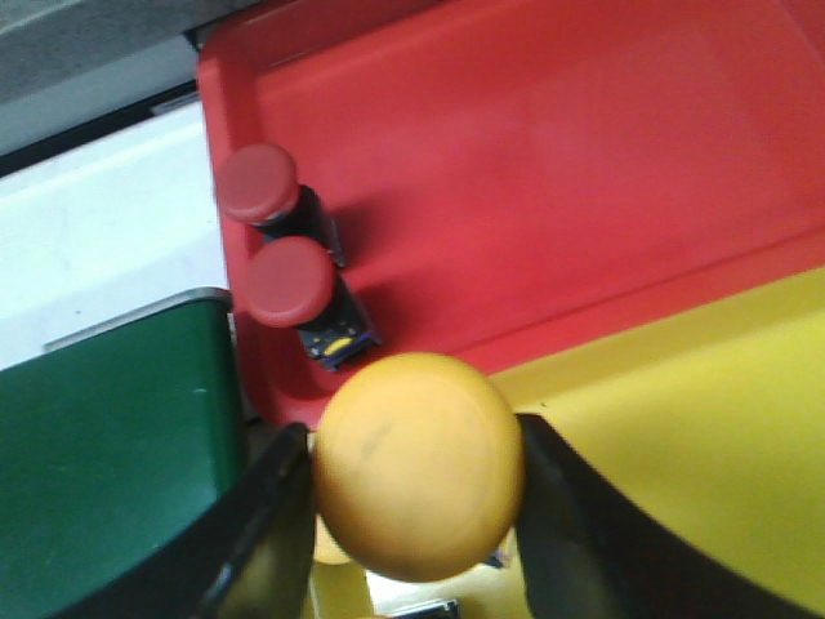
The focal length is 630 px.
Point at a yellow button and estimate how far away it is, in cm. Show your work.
Position in the image: (419, 461)
Edge pixels: (418, 353), (418, 580)
Apparent size = 580 − 353 = 227 px
Actual size ≈ 3.5 cm
Distance = focal length × actual size / apparent size = 630 × 3.5 / 227 = 9.7 cm
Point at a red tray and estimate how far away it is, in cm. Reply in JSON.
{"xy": [548, 177], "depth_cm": 32.3}
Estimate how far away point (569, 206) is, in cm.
31.4
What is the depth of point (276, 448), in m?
0.101
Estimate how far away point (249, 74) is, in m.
0.388
